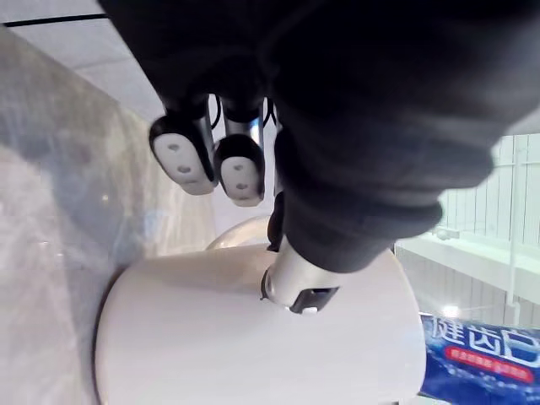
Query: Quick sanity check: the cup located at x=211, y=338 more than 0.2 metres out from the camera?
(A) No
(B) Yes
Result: A
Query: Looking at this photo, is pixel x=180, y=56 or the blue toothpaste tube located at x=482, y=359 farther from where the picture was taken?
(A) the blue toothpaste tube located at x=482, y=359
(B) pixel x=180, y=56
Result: A
